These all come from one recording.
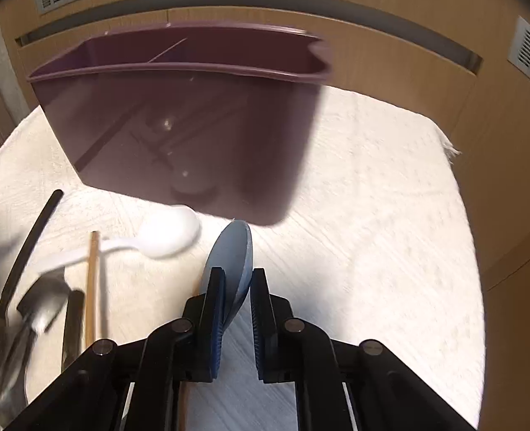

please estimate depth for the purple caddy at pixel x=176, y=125 4.5 in
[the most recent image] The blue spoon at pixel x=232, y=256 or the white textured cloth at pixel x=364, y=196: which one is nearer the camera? the blue spoon
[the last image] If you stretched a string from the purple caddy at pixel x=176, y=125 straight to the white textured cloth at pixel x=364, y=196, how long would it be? 5.9 in
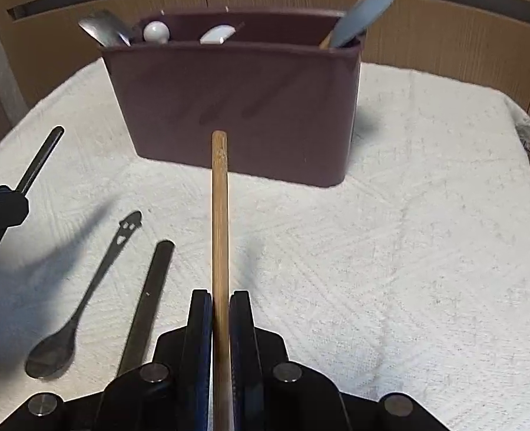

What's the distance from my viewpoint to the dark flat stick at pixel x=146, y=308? 7.8 in
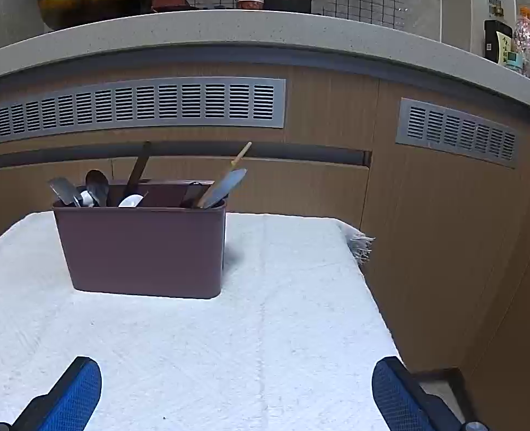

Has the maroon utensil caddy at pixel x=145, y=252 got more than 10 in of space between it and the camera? yes
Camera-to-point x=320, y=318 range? 13.2 in
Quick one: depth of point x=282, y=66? 19.4 in
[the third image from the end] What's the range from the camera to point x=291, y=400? 4.3 in
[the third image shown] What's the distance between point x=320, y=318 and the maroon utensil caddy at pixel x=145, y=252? 7.6 in
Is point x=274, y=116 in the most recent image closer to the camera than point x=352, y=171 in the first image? no
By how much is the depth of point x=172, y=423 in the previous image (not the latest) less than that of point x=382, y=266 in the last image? 22.3 in
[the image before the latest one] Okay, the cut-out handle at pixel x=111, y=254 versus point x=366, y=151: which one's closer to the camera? the cut-out handle at pixel x=111, y=254
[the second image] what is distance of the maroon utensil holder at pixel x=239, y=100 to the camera 9.0 in
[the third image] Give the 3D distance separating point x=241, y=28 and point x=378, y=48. 8.1 in
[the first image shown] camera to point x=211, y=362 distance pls 2.4 in
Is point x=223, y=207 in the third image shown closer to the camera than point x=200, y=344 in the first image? no
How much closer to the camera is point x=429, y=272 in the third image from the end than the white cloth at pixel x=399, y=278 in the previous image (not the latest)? 1.8 in
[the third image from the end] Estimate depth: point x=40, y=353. 3.9 in
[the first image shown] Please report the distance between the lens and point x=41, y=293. 4.8 in
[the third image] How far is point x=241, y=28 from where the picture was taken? 17.6 in
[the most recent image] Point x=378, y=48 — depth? 18.0 in
